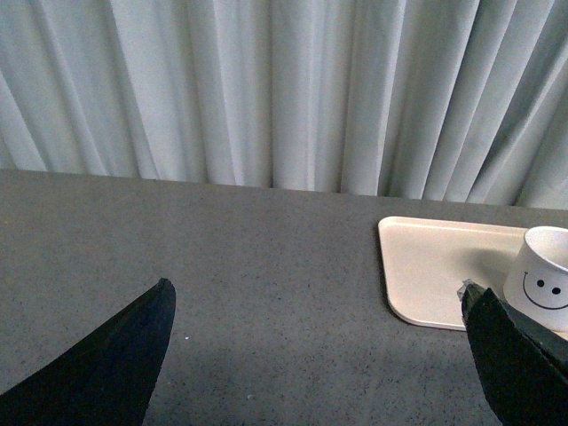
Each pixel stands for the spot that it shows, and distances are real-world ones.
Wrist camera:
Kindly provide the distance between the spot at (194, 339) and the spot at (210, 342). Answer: 0.018 meters
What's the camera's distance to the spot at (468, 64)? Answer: 0.506 meters
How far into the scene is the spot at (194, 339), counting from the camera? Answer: 0.370 meters
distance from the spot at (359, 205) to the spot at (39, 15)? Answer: 0.600 meters
